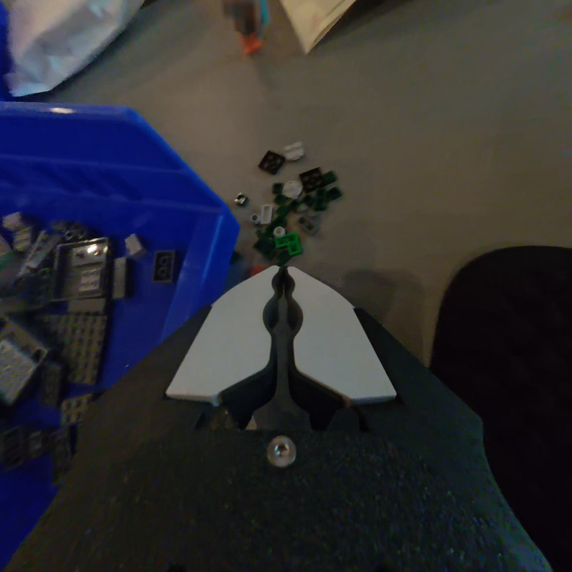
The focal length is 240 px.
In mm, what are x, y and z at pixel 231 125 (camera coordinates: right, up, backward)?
(-47, 140, -209)

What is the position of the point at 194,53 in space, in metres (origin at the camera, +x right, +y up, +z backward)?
(-0.090, 0.230, -0.237)

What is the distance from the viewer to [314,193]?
0.593 ft

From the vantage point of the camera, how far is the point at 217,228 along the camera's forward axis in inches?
5.24

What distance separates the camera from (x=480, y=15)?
0.188m

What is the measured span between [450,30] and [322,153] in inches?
5.59

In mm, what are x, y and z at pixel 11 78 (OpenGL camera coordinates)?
(-277, 209, -242)

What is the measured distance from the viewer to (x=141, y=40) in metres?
0.255

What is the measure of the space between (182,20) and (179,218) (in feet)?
0.850

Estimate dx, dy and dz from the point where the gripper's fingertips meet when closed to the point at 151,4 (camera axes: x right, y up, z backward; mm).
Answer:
(-147, 303, -122)

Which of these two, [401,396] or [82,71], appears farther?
[82,71]

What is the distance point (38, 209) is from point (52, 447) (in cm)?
18.1

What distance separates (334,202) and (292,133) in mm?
73

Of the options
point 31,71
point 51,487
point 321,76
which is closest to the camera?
point 51,487

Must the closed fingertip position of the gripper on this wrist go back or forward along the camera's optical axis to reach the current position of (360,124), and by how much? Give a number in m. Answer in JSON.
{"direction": "forward", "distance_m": 0.043}

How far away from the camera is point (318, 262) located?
16.9 centimetres

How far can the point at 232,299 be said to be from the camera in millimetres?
99

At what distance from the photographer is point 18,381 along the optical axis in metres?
0.174

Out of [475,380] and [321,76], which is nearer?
[475,380]

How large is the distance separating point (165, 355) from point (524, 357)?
0.161 meters

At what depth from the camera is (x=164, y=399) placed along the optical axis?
6.2 centimetres

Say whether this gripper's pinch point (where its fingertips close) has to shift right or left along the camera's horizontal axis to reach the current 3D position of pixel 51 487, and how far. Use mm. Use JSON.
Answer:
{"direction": "left", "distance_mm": 161}

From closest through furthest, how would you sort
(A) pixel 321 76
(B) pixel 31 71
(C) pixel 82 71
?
1. (A) pixel 321 76
2. (B) pixel 31 71
3. (C) pixel 82 71

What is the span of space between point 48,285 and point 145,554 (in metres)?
0.234

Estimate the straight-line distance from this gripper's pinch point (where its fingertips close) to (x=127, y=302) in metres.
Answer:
0.132

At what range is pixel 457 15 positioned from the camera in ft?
0.629

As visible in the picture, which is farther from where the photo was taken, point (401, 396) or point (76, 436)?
point (76, 436)
